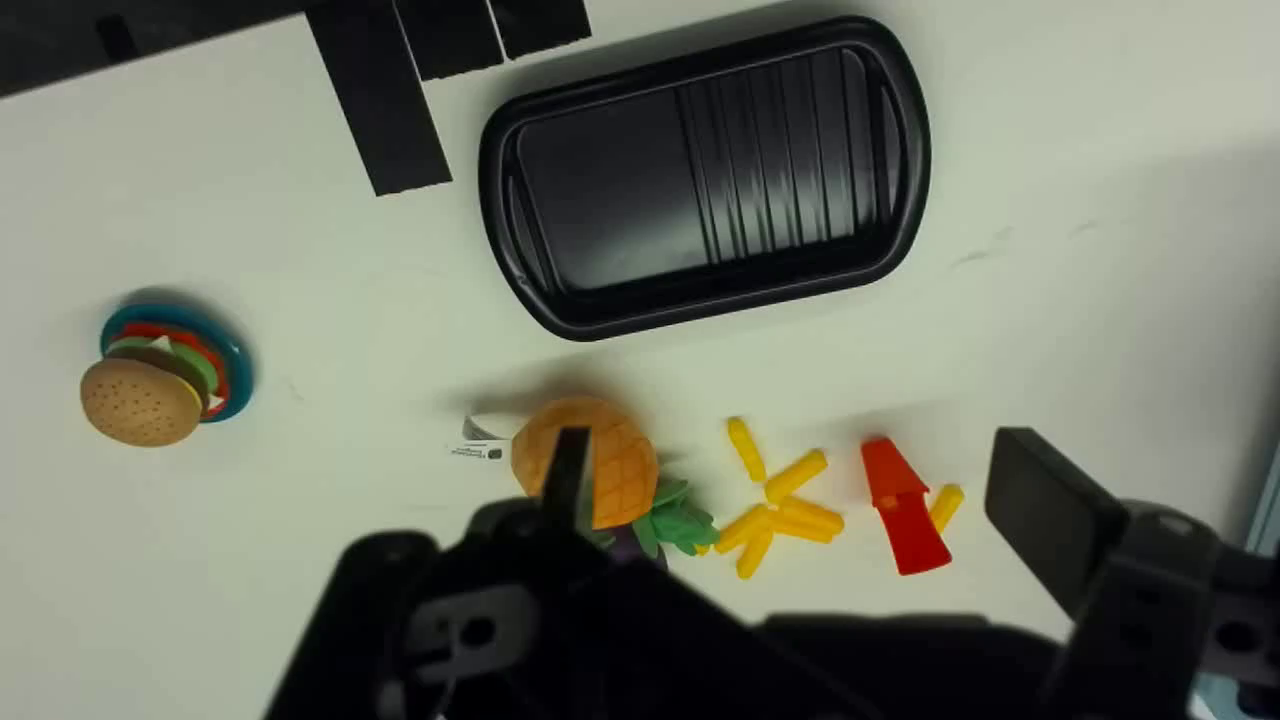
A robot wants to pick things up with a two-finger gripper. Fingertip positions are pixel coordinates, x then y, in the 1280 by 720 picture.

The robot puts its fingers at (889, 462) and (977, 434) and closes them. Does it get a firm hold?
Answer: No

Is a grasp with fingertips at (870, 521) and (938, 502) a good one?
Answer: Yes

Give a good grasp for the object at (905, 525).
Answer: [[864, 514], [935, 493]]

